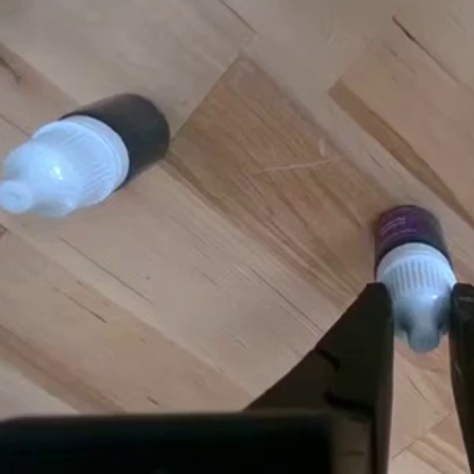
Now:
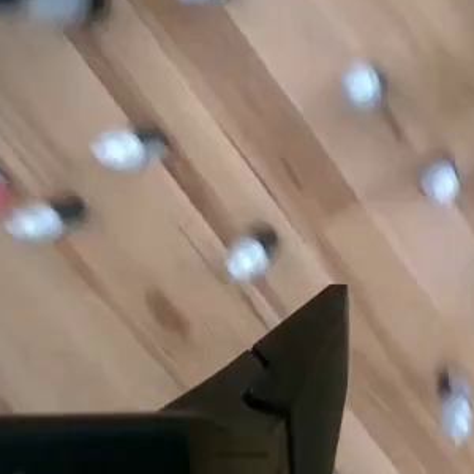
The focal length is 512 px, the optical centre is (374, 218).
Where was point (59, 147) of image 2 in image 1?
out of view
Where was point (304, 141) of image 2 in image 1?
out of view
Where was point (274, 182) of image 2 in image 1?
out of view
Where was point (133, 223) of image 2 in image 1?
out of view
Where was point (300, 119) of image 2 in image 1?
out of view
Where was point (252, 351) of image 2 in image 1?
on the gripper
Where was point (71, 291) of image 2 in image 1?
out of view
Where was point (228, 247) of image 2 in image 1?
out of view
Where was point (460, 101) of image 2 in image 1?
out of view
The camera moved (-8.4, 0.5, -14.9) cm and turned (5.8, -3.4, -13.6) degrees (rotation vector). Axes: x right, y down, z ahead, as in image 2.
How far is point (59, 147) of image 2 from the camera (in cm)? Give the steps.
Match in image 1: out of view, so can't triangulate
Estimated depth ≈ 31.1 cm
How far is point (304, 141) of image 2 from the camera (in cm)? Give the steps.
Match in image 1: out of view, so can't triangulate
Estimated depth ≈ 28.9 cm
